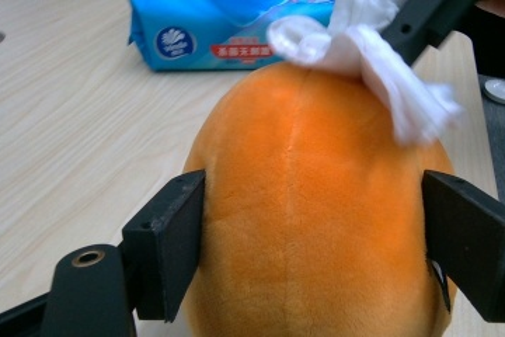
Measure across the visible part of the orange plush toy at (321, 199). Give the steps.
True span ≈ 5.9 cm
Edge pixels: (205, 199), (421, 199)
Apparent span = 421 - 205 = 216 px
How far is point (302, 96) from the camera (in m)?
0.08
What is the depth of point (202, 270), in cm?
8.1
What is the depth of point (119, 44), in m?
0.33
